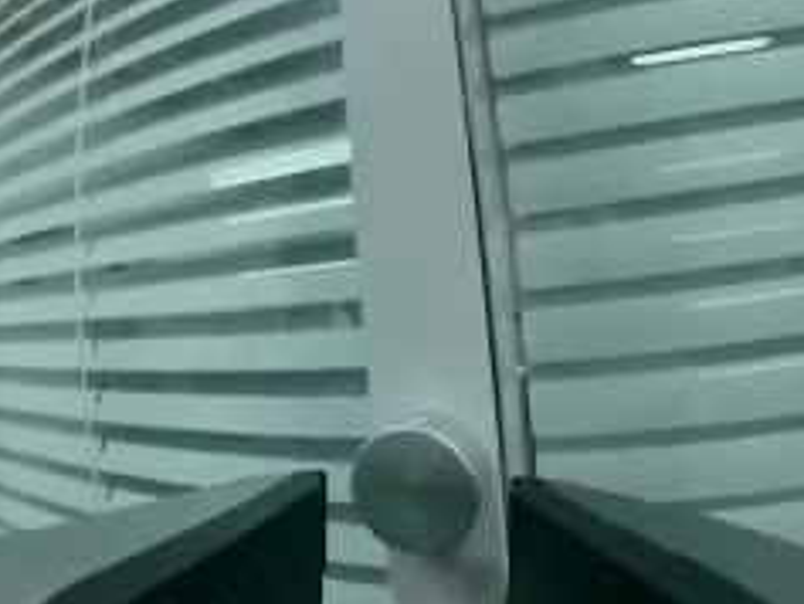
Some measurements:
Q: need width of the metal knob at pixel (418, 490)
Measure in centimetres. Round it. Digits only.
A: 3
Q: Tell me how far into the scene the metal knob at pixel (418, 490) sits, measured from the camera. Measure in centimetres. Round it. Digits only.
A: 10
